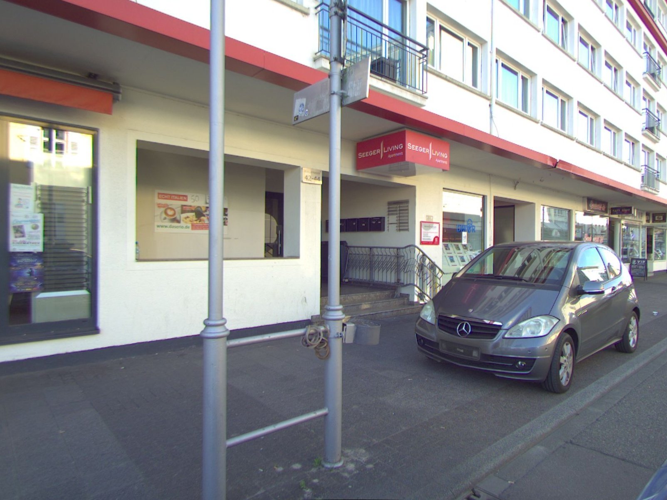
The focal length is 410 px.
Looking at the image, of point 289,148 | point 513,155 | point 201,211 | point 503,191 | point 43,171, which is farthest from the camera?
point 503,191

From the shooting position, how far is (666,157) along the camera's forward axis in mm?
24135

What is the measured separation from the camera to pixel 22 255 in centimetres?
480

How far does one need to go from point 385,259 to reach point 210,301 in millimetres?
4669

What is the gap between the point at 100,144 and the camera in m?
5.11

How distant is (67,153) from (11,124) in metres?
0.57

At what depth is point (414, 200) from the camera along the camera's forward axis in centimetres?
899

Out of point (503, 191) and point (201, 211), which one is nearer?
point (201, 211)

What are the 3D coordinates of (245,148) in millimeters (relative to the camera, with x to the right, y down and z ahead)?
(-1324, -1492, 6347)

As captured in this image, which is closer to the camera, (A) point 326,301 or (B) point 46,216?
(B) point 46,216

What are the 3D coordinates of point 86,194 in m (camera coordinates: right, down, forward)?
(-3.01, -0.66, 5.22)

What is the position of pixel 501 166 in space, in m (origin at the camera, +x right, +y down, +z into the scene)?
(4.25, -2.03, 10.22)

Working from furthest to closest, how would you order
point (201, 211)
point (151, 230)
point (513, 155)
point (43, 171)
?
point (513, 155) → point (201, 211) → point (151, 230) → point (43, 171)

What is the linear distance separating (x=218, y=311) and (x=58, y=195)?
7.93 feet

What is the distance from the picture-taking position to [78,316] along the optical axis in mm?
5113

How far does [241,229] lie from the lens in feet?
27.9

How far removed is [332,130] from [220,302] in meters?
4.01

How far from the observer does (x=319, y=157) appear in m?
7.23

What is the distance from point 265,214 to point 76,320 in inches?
178

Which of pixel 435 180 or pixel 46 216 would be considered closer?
pixel 46 216

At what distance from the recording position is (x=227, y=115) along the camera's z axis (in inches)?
89.8

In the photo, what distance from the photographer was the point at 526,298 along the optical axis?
14.4 ft

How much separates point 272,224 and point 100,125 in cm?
435
